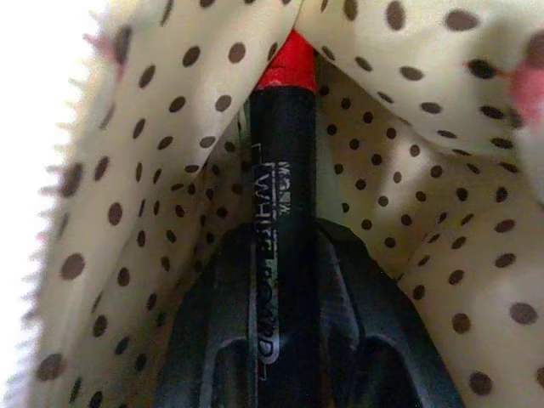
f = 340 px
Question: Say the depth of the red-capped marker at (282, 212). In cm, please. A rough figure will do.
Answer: 9 centimeters

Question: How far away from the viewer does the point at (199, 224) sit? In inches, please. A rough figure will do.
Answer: 4 inches

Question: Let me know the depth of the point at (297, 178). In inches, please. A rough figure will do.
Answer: 3 inches

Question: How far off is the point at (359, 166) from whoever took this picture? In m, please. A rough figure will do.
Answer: 0.10 meters

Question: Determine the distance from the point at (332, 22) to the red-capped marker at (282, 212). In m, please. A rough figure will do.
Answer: 0.04 meters

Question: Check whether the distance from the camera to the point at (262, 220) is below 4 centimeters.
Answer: no

